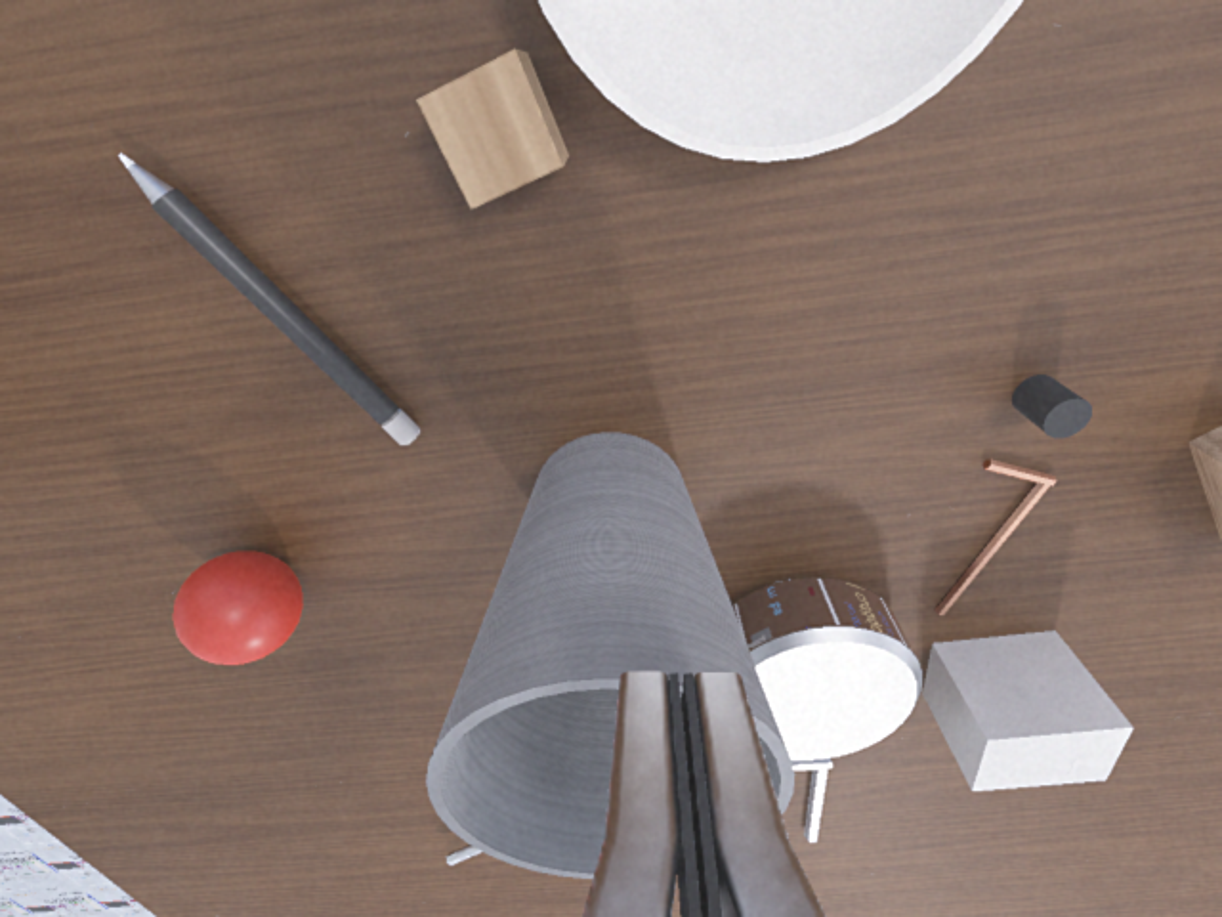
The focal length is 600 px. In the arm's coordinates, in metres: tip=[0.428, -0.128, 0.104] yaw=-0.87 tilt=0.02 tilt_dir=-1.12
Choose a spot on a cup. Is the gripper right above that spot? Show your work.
Cup: at (575, 627)
Going straight down, the gripper lands at: (643, 382)
Offset right in the image ≈ -0.019 m
Offset up in the image ≈ -0.009 m
Image right, in the arm's axes = (cos(yaw), sin(yaw)) = (cos(-0.87), sin(-0.87)) = (0.645, -0.764)
Image up, in the arm's axes = (-sin(yaw), cos(yaw)) = (0.764, 0.645)
Move = offset right * image right + offset up * image up = -0.019 * (0.645, -0.764) + (-0.009) * (0.764, 0.645) = (-0.019, 0.009) m
Goal = tip + move = (0.428, -0.128) + (-0.019, 0.009) = (0.409, -0.119) m
Distance to move = sqrt((-0.019)^2 + 0.009^2) = 0.021 m
Lined up (within 0.02 m)? 0.021 >= 0.02, so no
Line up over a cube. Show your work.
Cube: at (495, 128)
Going straight down, the gripper lands at: (643, 382)
Offset right in the image ≈ -0.037 m
Offset up in the image ≈ 0.078 m
Image right, in the arm's axes = (cos(yaw), sin(yaw)) = (cos(-0.87), sin(-0.87)) = (0.645, -0.764)
Image up, in the arm's axes = (-sin(yaw), cos(yaw)) = (0.764, 0.645)
Move = offset right * image right + offset up * image up = -0.037 * (0.645, -0.764) + 0.078 * (0.764, 0.645) = (0.036, 0.079) m
Goal = tip + move = (0.428, -0.128) + (0.036, 0.079) = (0.464, -0.049) m
Distance to move = sqrt(0.036^2 + 0.079^2) = 0.087 m
Lined up to begin with (within 0.02 m)? 0.087 >= 0.02, so no
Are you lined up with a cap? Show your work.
Cap: at (1051, 405)
Going straight down, the gripper lands at: (643, 382)
Offset right in the image ≈ 0.130 m
Offset up in the image ≈ -0.001 m
Image right, in the arm's axes = (cos(yaw), sin(yaw)) = (cos(-0.87), sin(-0.87)) = (0.645, -0.764)
Image up, in the arm's axes = (-sin(yaw), cos(yaw)) = (0.764, 0.645)
Move = offset right * image right + offset up * image up = 0.130 * (0.645, -0.764) + (-0.001) * (0.764, 0.645) = (0.083, -0.100) m
Goal = tip + move = (0.428, -0.128) + (0.083, -0.100) = (0.511, -0.228) m
Distance to move = sqrt(0.083^2 + (-0.100)^2) = 0.130 m
Lined up (within 0.02 m)? 0.130 >= 0.02, so no
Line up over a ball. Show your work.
Ball: at (237, 608)
Going straight down, the gripper lands at: (643, 382)
Offset right in the image ≈ -0.146 m
Offset up in the image ≈ -0.071 m
Image right, in the arm's axes = (cos(yaw), sin(yaw)) = (cos(-0.87), sin(-0.87)) = (0.645, -0.764)
Image up, in the arm's axes = (-sin(yaw), cos(yaw)) = (0.764, 0.645)
Move = offset right * image right + offset up * image up = -0.146 * (0.645, -0.764) + (-0.071) * (0.764, 0.645) = (-0.148, 0.066) m
Goal = tip + move = (0.428, -0.128) + (-0.148, 0.066) = (0.280, -0.062) m
Distance to move = sqrt((-0.148)^2 + 0.066^2) = 0.162 m
Lined up to begin with (within 0.02 m)? 0.162 >= 0.02, so no
